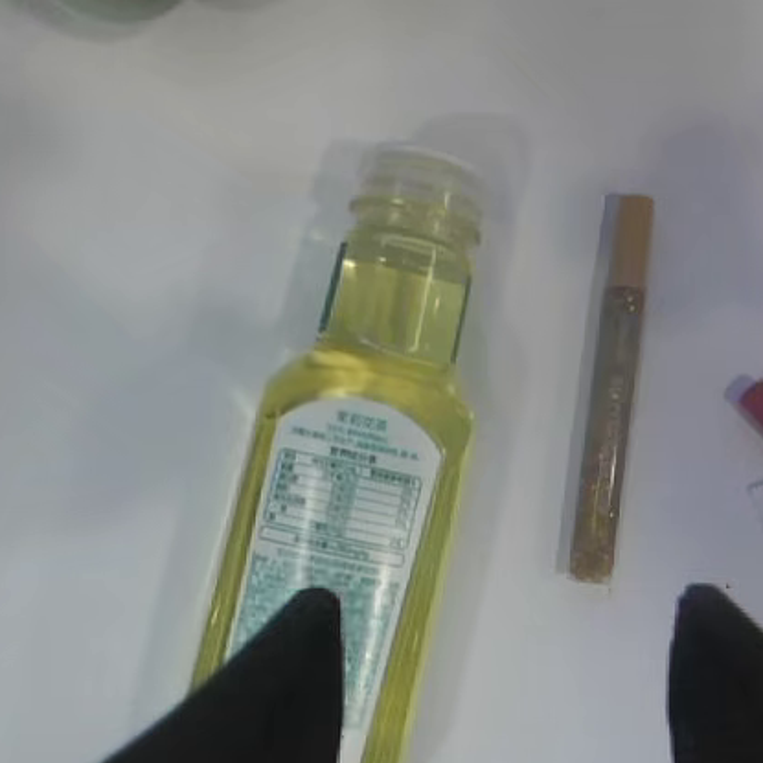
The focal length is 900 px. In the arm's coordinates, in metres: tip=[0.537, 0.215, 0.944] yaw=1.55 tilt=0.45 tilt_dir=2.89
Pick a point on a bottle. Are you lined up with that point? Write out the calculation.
Bottle: pixel (363, 431)
Spot straight below the gripper: (449, 561)
Error right in the image ≈ -0.024 m
Error up in the image ≈ 0.035 m
Image right, in the arm's axes = (cos(yaw), sin(yaw)) = (cos(1.55), sin(1.55)) = (0.021, 1.000)
Image up, in the arm's axes = (-sin(yaw), cos(yaw)) = (-1.000, 0.021)
Move = error right · image right + error up · image up = -0.024 · (0.021, 1.000) + 0.035 · (-1.000, 0.021) = (-0.036, -0.023) m
New position = tip + move = (0.537, 0.215) + (-0.036, -0.023) = (0.501, 0.192) m
Distance to move = √((-0.036)² + (-0.023)²) = 0.043 m
Lined up (within 0.02 m)? 0.043 ≥ 0.02, so no
